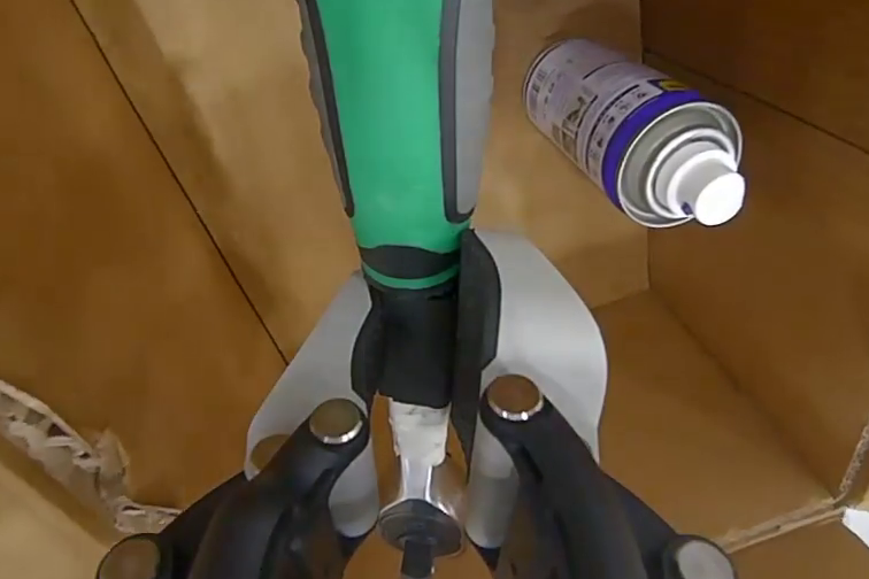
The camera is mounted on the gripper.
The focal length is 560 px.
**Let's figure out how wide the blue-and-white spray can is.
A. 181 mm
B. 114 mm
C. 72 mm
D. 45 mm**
D

